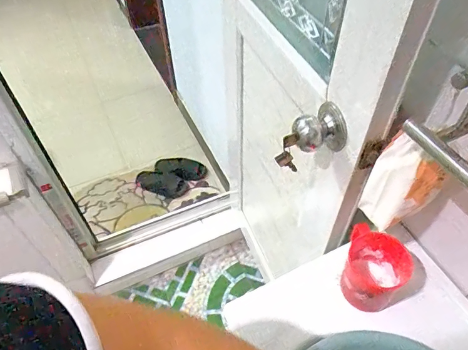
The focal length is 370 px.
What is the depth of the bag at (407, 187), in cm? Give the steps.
Edges: (427, 154), (365, 217)
Actual size parallel to the image plane ≈ 11.6 cm
Size in pixels = √((427 − 365)² + (217 − 154)²) = 88 px
Distance = focal length × actual size / size in pixels = 370 × 11.6 / 88 = 48.8 cm
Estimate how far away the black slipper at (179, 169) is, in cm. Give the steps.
Edges: (157, 161), (206, 176)
Actual size parallel to the image plane ≈ 25.2 cm
Size in pixels = √((206 − 157)² + (176 − 161)²) = 51 px
Distance = focal length × actual size / size in pixels = 370 × 25.2 / 51 = 182.8 cm
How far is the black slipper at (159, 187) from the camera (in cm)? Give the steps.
Edges: (137, 174), (187, 191)
Actual size parallel to the image plane ≈ 25.1 cm
Size in pixels = √((187 − 137)² + (191 − 174)²) = 53 px
Distance = focal length × actual size / size in pixels = 370 × 25.1 / 53 = 175.2 cm
